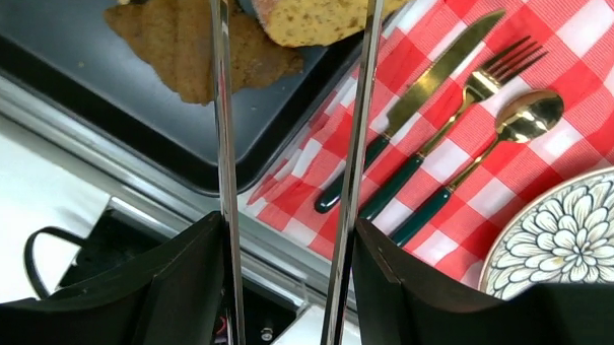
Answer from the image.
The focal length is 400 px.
With the knife located at <415, 102> as the goal, is the required motion of the dark tray located at <69, 62> to the left or to the right in the image?
Right
For a robot that picked up the knife located at <415, 102>, which way would it carry it to reach the croissant located at <192, 42>, left or right in the frame?
Left
To drag the knife located at <415, 102> across to the croissant located at <192, 42>, does it go up or down in the image?
Up
